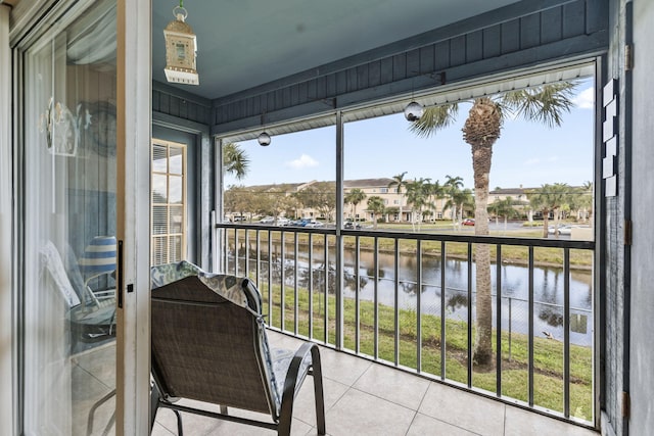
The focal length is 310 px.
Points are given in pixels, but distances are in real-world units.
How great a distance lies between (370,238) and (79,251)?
6.98 feet

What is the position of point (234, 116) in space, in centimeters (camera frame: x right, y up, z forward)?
(-111, 121, 372)

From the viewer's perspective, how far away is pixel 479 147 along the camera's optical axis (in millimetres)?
2324

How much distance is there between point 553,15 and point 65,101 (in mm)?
2696

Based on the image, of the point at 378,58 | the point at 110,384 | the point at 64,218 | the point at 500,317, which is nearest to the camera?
the point at 110,384

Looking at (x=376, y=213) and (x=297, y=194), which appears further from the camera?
(x=297, y=194)

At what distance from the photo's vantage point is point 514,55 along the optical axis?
2.08 m

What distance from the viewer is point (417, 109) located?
2.43 metres

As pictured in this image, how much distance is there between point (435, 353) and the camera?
8.97 feet

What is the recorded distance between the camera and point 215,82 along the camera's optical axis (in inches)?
132

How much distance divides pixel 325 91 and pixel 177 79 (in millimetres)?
1621

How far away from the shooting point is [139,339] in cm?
91

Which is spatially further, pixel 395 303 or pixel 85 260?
pixel 395 303

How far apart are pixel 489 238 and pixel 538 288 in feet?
1.64

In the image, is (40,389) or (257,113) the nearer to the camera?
(40,389)

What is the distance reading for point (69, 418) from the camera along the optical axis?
3.88 ft

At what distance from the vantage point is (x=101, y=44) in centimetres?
105

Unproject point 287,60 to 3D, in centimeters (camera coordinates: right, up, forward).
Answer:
(-37, 146, 288)

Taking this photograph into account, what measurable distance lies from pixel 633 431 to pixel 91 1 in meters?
2.74

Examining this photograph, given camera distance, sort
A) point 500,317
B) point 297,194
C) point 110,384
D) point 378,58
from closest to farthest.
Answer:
point 110,384
point 500,317
point 378,58
point 297,194

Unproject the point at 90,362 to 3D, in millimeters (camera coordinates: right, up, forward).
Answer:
(-816, -501, 1069)

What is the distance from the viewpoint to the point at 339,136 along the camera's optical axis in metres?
2.91

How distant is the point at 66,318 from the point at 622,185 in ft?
8.12
